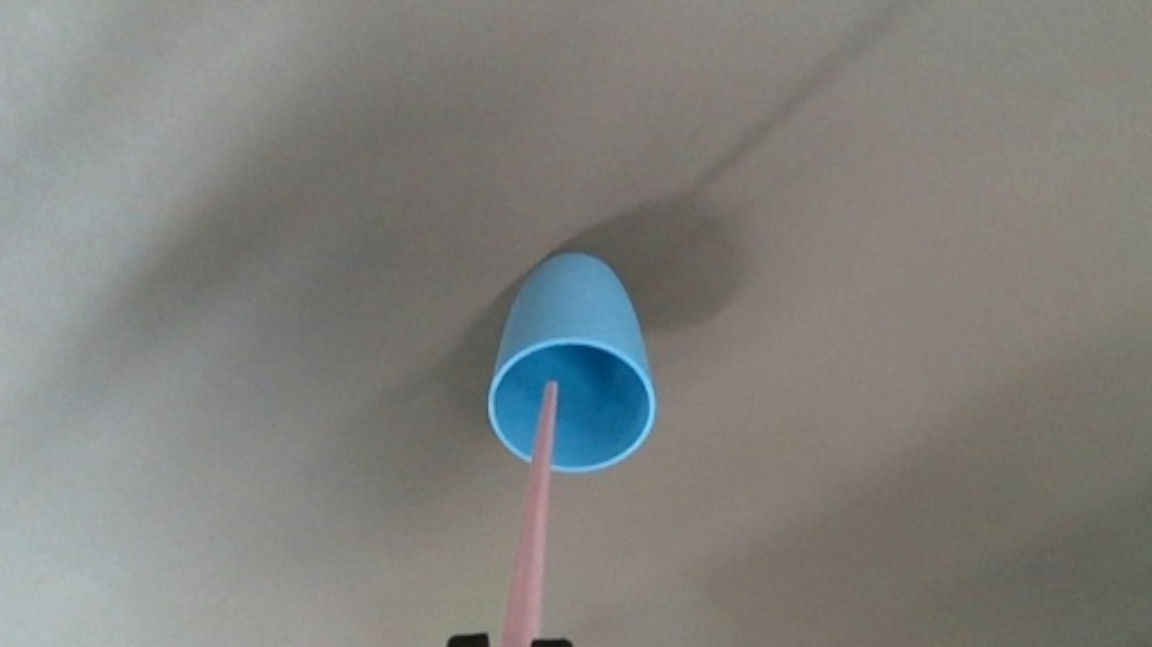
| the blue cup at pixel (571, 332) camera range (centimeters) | 38 |
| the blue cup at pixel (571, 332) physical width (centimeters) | 7 |
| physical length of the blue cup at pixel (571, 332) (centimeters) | 11 |
